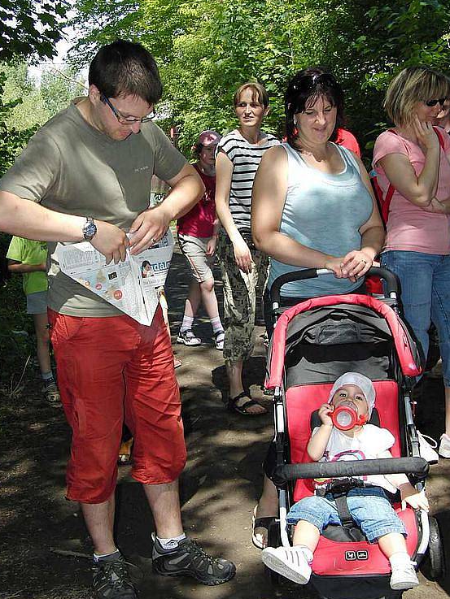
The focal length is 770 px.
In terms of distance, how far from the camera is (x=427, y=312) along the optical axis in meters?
4.53

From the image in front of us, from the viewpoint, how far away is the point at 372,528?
9.56 feet

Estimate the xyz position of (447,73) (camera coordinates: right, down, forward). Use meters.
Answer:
(2.23, -2.27, 7.70)

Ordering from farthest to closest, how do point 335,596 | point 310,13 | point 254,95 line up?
point 310,13
point 254,95
point 335,596

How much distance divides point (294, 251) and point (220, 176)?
2.06 meters

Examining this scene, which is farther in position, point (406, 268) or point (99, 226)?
point (406, 268)

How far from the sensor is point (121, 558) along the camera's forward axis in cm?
356

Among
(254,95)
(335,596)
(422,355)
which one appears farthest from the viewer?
(254,95)

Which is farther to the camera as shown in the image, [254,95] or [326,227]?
[254,95]

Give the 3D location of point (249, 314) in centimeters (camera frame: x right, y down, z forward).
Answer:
(18, 11, 555)

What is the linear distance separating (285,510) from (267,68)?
45.5 ft

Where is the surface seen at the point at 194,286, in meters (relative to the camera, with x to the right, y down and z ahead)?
(-0.32, -0.13, 7.91)

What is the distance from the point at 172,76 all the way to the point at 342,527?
94.0 feet

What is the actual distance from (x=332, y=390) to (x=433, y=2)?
594cm

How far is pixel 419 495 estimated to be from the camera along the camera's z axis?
307cm

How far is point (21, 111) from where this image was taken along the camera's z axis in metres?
69.5

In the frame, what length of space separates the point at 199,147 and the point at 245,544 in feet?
14.4

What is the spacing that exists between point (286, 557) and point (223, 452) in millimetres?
2358

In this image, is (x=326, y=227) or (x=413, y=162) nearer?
(x=326, y=227)

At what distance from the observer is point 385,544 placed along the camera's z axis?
285 cm

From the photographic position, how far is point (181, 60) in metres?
26.8

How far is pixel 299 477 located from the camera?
2.92 m

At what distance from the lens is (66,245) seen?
3.11 meters
